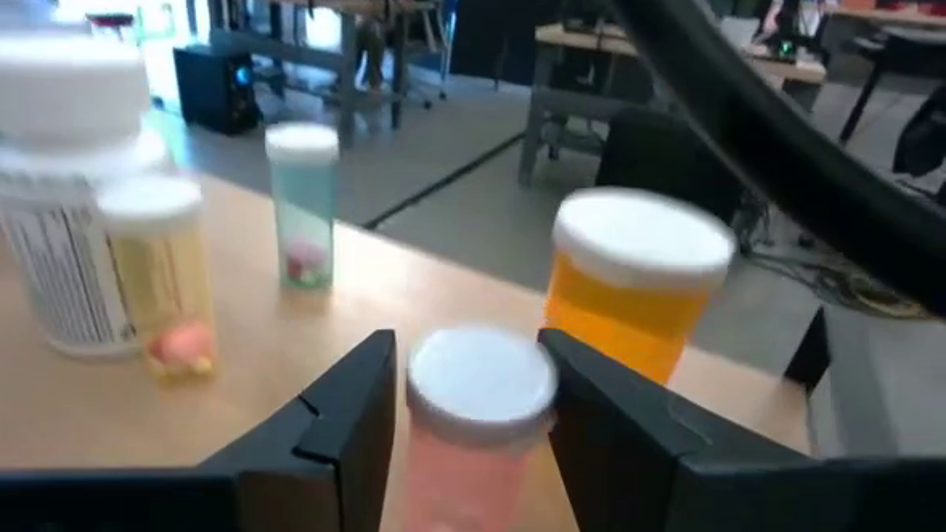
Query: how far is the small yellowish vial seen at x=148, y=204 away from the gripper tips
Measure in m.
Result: Roughly 0.093 metres.
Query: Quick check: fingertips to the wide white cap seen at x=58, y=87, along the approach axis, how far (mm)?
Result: 34 millimetres from the fingertips.
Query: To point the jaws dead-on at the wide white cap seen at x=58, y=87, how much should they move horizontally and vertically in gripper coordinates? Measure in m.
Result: It's 0.099 metres left and 0.053 metres up.
